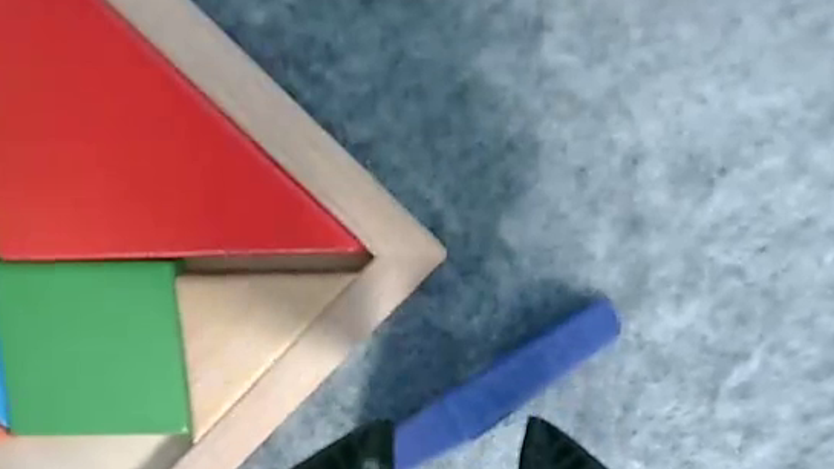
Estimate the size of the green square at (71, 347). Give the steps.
Actual size ~ 3.4 cm
Opposite edges: (0, 349), (182, 346)
Size in pixels = sqrt((182 - 0)**2 + (349 - 346)**2) = 182 px
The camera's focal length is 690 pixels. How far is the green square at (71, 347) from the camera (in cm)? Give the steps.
Depth = focal length * actual size / size in pixels = 690 * 3.4 / 182 = 12.9 cm
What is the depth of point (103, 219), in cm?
12.7
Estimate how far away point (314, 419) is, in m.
0.149
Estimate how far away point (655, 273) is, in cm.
14.3
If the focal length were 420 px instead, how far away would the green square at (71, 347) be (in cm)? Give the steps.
Depth = focal length * actual size / size in pixels = 420 * 3.4 / 182 = 7.8 cm
